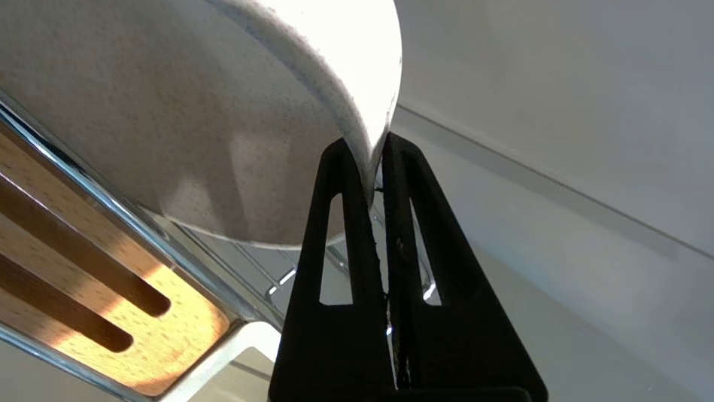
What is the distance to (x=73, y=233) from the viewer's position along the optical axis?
14.3 cm

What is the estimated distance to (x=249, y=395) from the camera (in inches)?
9.48

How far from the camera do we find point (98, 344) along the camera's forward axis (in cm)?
16.3

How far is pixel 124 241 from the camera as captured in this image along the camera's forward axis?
0.498 ft

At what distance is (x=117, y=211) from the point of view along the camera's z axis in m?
0.15

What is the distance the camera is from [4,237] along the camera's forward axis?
0.435 ft

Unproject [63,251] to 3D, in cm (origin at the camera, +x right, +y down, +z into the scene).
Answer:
(-8.8, 1.5, 14.3)

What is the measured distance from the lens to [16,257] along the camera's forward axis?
137 millimetres

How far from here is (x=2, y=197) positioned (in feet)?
0.42

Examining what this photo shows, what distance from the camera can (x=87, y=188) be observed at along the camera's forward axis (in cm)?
14.0

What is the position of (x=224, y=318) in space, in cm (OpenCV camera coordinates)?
(-5.1, 4.4, 18.6)

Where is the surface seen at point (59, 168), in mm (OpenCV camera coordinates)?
(-84, -9, 132)

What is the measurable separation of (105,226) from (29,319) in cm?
3.7
